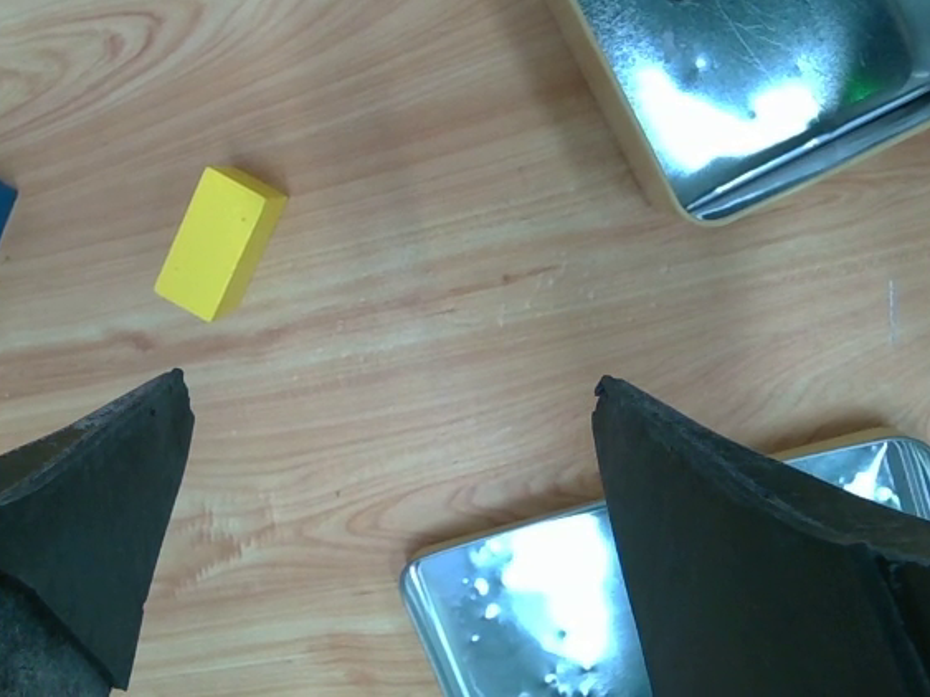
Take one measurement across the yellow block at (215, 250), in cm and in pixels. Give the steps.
Actual size ≈ 5.3 cm
Opposite edges: (188, 310), (250, 175)
Size in pixels = √((250 - 188)² + (310 - 175)²) = 149 px
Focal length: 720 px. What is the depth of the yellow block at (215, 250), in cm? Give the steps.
Depth = focal length · actual size / size in pixels = 720 · 5.3 / 149 = 25.6 cm
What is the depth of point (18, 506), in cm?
8.1
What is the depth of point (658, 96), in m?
0.24
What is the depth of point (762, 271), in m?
0.24
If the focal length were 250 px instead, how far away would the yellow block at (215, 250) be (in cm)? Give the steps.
Depth = focal length · actual size / size in pixels = 250 · 5.3 / 149 = 8.9 cm
